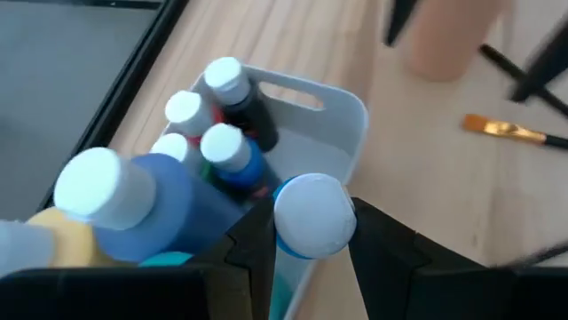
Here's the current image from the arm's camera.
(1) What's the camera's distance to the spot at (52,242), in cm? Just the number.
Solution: 13
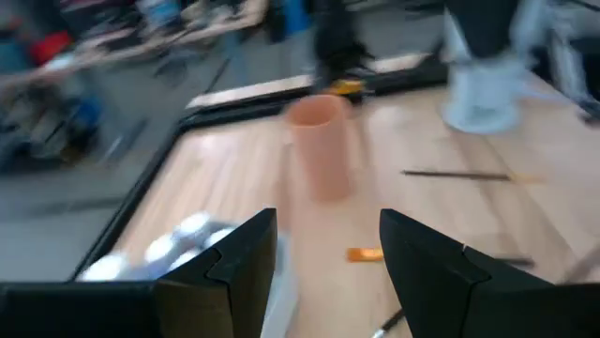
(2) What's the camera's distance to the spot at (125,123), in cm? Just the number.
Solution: 300
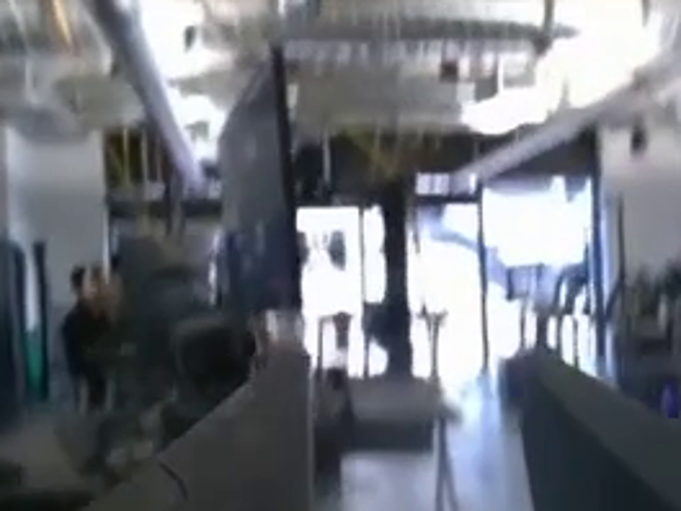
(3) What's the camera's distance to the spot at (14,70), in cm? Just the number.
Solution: 479
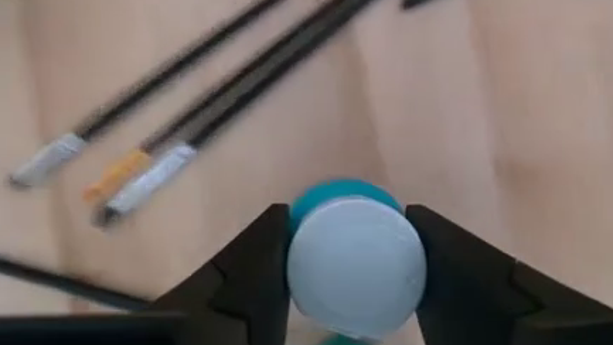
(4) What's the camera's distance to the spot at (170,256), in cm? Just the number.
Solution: 19
